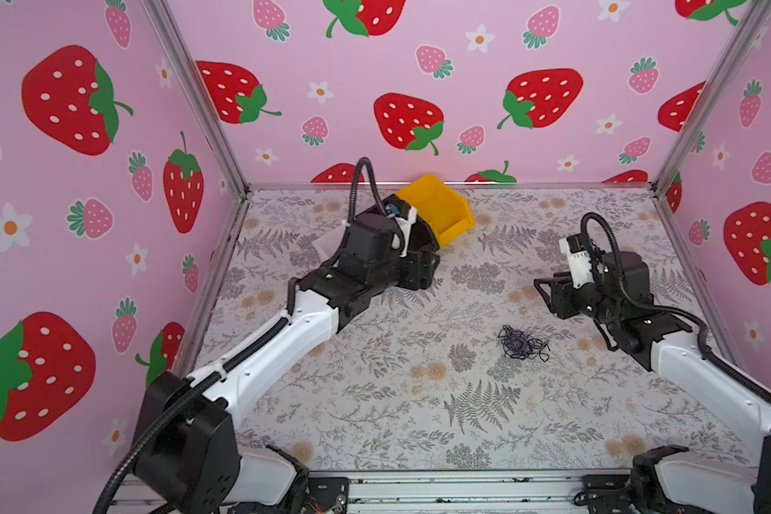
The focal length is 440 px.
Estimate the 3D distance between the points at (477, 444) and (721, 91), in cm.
93.8
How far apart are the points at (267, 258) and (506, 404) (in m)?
0.65
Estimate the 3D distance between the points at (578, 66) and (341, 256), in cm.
72.7
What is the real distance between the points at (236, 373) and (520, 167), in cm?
94.9
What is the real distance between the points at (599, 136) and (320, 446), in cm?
97.4
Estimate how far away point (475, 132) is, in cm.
114.3
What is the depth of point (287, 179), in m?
1.26
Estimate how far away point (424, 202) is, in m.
1.16
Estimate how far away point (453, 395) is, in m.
0.87
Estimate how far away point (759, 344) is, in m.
0.91
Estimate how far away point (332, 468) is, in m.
0.79
